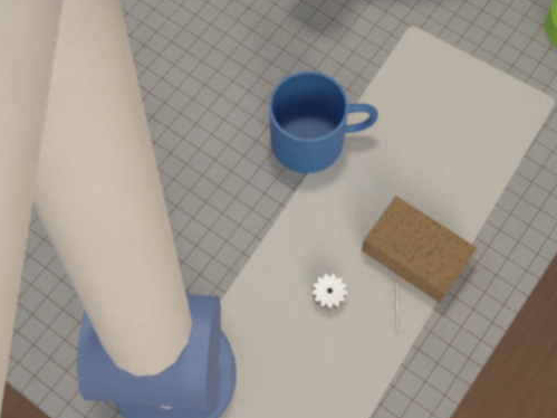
What's the depth to the spot at pixel (31, 392)? [inches]
33.0 inches
What's the spatial distance between the spot at pixel (545, 160) and the spot at pixel (421, 249)? [inches]
8.0 inches
How far is the box at (418, 248) from me, looking through this camera? [inches]
33.5 inches
Roughly how far is the gear at (326, 288) from the box at (418, 248) in the actual scene? [inches]
4.2 inches
Camera-to-spot at pixel (545, 160) range? [inches]
36.7 inches
Depth estimate for the gear at (326, 288), please. [inches]
33.7 inches
